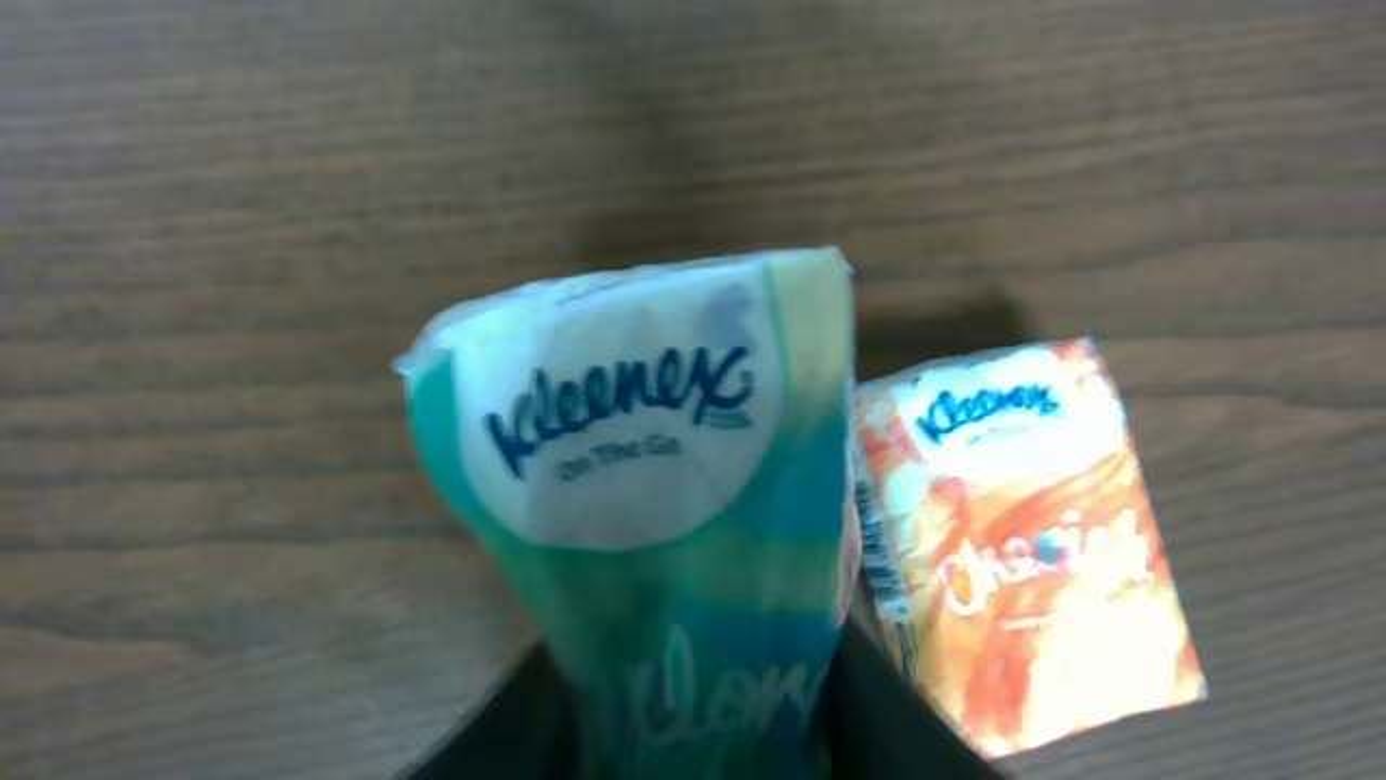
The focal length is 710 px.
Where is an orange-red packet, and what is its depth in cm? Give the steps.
Location: (1018, 566)
Edge pixels: (954, 360), (1067, 736)
Size in pixels = √((1067 - 954)² + (736 - 360)²) = 393 px
Physical size ≈ 7.3 cm
Distance from the camera = focal length × physical size / size in pixels = 710 × 7.3 / 393 = 13.2 cm
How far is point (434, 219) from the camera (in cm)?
16.6
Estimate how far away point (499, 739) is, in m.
0.06
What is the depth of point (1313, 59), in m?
0.19
